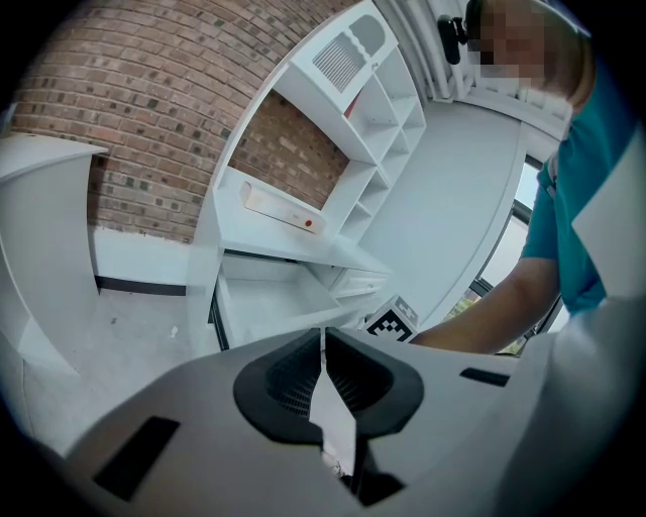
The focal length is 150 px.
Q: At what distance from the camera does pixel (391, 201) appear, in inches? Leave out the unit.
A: 50.3
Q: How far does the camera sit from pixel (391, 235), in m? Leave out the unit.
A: 1.247
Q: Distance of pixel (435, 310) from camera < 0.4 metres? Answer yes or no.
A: no
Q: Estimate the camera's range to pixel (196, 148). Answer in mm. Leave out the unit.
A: 484
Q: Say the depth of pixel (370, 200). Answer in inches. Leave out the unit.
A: 43.5
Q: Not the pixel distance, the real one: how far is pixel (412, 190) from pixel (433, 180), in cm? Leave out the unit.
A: 21.4
